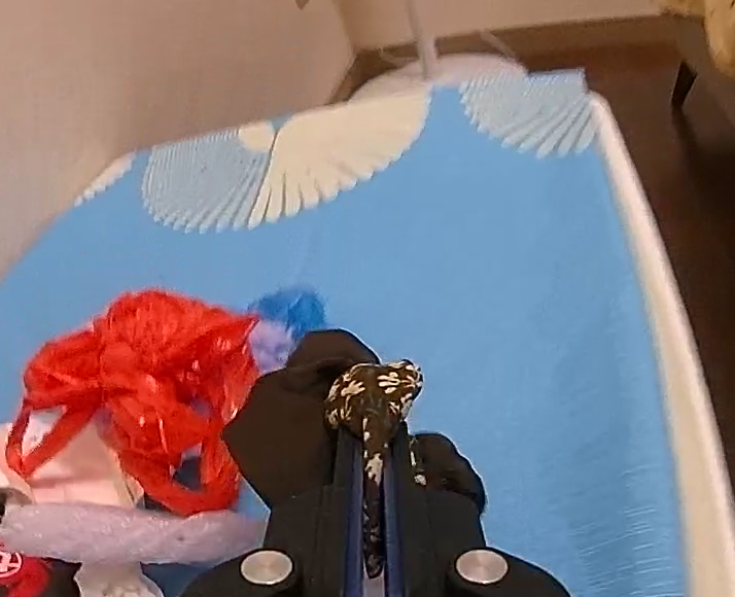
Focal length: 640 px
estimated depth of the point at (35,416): 24.3 cm.
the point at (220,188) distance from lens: 47.8 cm.
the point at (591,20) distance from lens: 132.4 cm.
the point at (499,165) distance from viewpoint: 39.3 cm.
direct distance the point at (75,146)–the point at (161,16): 24.8 cm.
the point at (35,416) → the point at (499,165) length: 30.4 cm.
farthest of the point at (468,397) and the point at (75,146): The point at (75,146).
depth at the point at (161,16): 69.0 cm.
